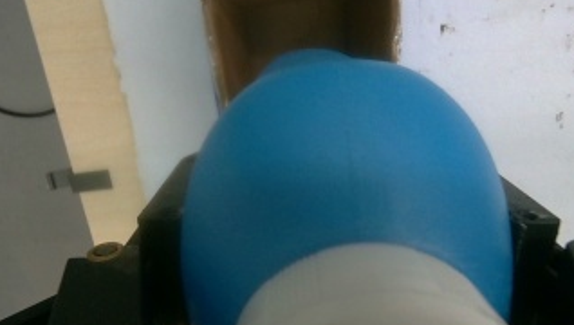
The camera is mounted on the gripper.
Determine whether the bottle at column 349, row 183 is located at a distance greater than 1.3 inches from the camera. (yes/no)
yes
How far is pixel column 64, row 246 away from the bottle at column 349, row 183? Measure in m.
Roughly 1.317 metres in a straight line.
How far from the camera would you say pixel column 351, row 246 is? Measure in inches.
2.5 inches from the camera.
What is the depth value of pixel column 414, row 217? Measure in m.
Approximately 0.067 metres.
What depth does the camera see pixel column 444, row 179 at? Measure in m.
Close to 0.071 metres.
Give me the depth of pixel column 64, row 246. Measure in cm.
I'd say 116.9 centimetres.
